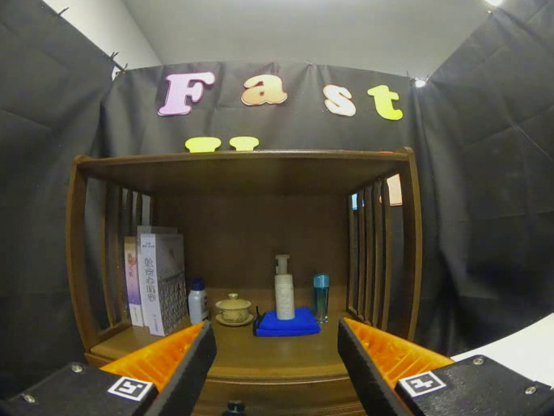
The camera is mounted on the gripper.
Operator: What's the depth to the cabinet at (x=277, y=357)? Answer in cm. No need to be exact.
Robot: 40 cm, roughly.
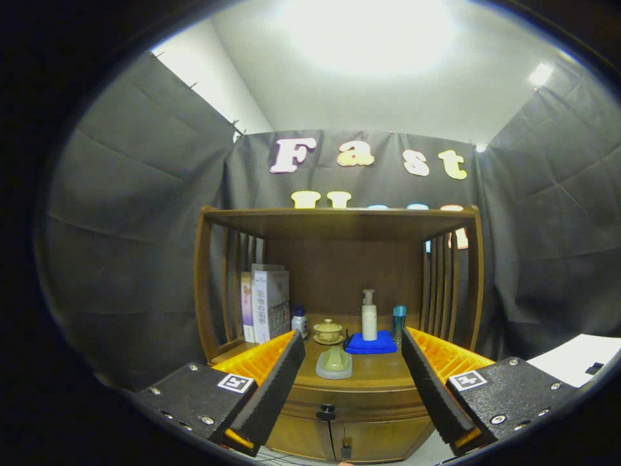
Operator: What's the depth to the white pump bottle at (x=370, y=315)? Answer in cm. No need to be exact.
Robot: 53 cm, roughly.
